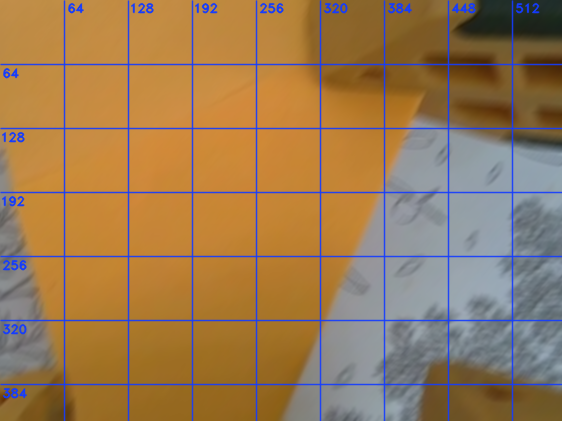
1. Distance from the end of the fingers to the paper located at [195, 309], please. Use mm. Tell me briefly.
18 millimeters.
